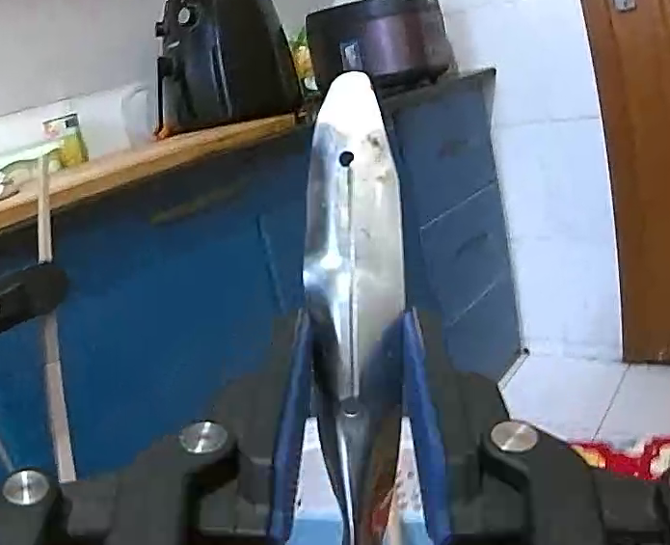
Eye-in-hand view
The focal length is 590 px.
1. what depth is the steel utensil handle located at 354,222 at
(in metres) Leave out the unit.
0.131
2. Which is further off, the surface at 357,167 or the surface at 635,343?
surface at 635,343
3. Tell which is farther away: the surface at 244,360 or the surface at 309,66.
surface at 309,66
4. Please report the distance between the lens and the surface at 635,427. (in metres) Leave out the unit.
1.190
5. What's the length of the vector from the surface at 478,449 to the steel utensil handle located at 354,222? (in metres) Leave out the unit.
0.062
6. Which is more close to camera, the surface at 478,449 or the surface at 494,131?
surface at 478,449
